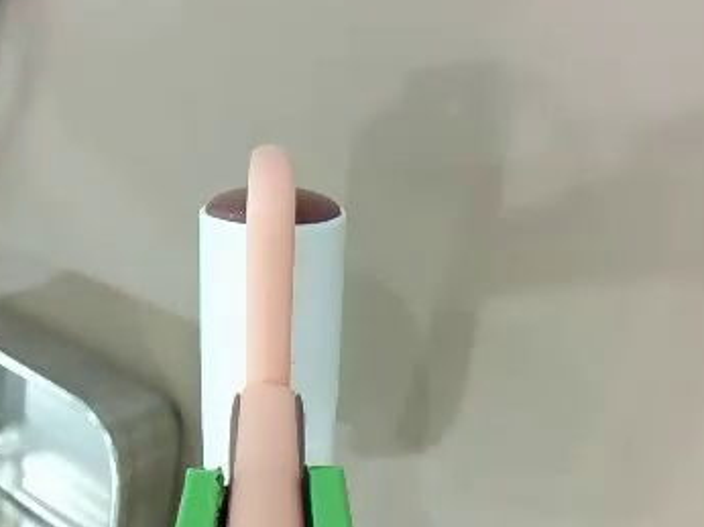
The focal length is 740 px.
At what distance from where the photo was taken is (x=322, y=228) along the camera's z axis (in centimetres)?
19.3

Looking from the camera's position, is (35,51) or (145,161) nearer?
(145,161)

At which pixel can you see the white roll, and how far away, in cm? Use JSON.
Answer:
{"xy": [318, 316], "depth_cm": 19.7}

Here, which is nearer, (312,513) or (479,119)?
(312,513)

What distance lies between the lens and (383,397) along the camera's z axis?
0.913ft

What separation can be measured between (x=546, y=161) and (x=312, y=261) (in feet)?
0.320

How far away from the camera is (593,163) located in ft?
0.774

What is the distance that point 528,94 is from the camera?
9.59 inches

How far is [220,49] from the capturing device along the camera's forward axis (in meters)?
0.296

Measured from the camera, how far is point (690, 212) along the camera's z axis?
0.223 meters

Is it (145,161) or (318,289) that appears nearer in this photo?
(318,289)

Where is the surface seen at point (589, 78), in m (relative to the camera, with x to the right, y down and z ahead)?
(0.079, -0.062, 0.233)

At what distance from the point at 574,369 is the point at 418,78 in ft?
0.378

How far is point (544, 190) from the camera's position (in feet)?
0.802

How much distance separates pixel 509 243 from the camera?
0.252 m

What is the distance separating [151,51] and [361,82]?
0.342 feet

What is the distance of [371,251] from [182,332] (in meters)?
0.099

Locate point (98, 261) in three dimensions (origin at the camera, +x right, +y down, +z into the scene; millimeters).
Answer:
(-120, -2, 339)
